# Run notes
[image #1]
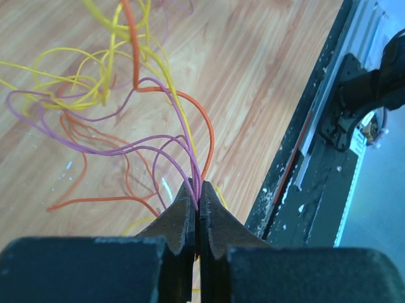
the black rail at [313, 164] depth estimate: 427 mm
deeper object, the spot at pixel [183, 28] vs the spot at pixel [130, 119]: the spot at pixel [183, 28]
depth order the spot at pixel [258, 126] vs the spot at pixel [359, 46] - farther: the spot at pixel [359, 46]
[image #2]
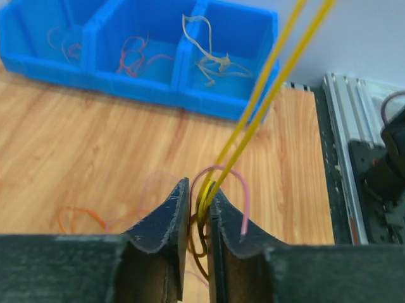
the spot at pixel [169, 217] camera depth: 92 mm
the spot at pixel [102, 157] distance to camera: 415 mm
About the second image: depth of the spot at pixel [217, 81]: 565 mm
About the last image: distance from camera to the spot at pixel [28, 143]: 413 mm
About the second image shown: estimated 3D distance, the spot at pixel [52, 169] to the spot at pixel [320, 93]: 559 mm
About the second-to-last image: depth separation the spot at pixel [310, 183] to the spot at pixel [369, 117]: 100 mm
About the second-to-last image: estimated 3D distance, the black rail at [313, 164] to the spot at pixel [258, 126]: 114 mm
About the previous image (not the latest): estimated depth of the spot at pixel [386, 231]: 479 mm
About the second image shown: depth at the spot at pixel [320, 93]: 621 mm
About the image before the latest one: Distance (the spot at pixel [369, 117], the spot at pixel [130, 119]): 449 mm
